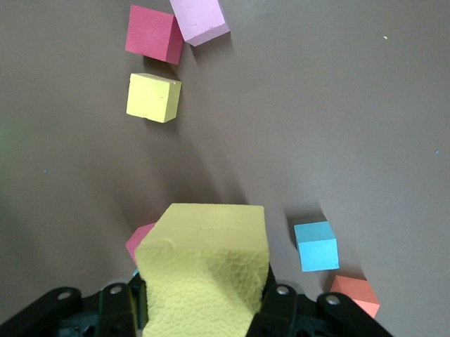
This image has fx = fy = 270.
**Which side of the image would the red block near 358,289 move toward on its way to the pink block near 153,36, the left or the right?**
left

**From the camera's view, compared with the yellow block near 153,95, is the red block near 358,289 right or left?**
right

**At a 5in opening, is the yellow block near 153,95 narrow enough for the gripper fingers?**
yes

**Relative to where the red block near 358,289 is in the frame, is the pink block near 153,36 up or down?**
up

